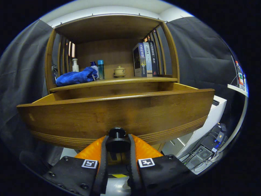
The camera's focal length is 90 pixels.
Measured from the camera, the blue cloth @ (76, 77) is 31 cm away.
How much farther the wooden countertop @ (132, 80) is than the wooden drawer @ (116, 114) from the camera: 18 cm.
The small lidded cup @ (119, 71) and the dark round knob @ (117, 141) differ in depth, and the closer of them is the dark round knob.
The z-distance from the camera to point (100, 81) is 34 cm.
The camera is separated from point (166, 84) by 40 cm.
